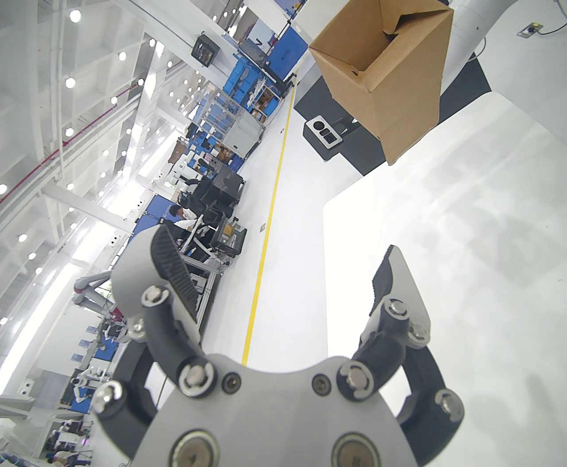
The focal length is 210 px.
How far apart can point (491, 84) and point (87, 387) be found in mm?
8744

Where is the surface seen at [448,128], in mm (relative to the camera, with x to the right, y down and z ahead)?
(471, -298, 553)

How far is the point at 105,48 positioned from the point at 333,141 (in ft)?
28.91

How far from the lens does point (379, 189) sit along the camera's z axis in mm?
662

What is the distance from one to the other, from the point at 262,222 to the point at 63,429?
8.19 meters

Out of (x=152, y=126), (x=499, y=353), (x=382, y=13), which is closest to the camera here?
(x=382, y=13)

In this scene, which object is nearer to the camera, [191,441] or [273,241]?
[191,441]

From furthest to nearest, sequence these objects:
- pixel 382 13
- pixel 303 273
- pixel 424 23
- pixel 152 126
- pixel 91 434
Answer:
pixel 152 126, pixel 91 434, pixel 303 273, pixel 382 13, pixel 424 23

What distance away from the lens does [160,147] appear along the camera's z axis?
7334 mm

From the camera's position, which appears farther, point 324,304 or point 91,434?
point 91,434

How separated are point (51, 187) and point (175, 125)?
4.17m

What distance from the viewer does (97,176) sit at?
22.032ft

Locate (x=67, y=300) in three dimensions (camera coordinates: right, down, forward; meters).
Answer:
(-5.840, 1.774, 5.523)

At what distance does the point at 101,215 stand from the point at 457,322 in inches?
309.60

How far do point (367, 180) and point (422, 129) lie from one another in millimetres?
513

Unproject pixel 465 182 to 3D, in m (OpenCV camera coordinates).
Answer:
(0.427, -0.123, 0.457)

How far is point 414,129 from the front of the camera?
9.00 inches

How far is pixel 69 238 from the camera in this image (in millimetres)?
6005

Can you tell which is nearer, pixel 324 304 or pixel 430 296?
pixel 430 296

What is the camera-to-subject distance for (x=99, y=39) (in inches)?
203.24

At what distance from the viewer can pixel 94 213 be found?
5880 mm

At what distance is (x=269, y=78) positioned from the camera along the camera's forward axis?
633.5 centimetres

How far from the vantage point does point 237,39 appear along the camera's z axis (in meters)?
6.33
